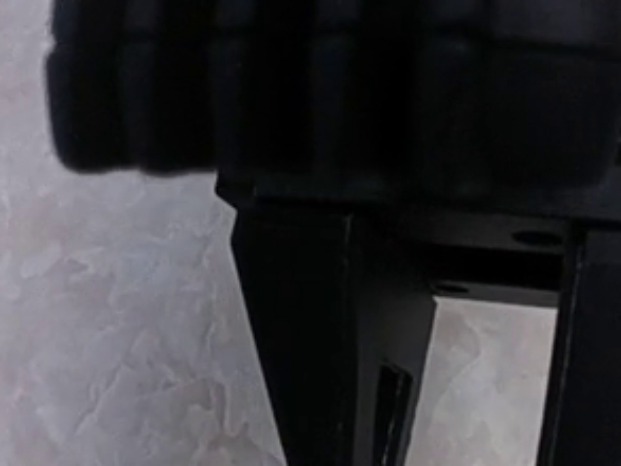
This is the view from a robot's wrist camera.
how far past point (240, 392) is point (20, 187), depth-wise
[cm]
9.8 cm.

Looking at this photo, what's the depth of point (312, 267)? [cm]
11.3 cm.

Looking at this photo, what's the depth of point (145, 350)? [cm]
32.5 cm.

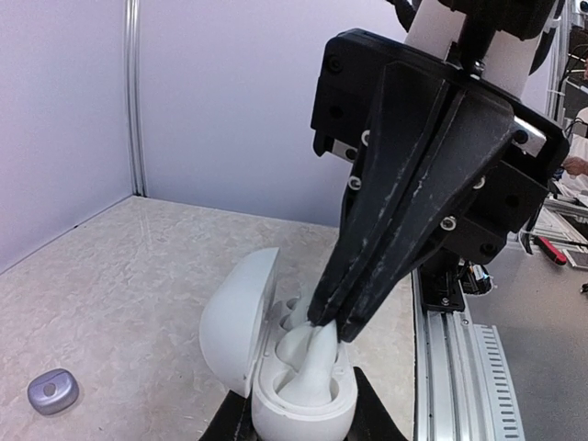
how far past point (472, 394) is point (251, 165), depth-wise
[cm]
47.3 cm.

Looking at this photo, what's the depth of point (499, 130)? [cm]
7.8 cm.

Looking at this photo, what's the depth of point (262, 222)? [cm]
69.2 cm.

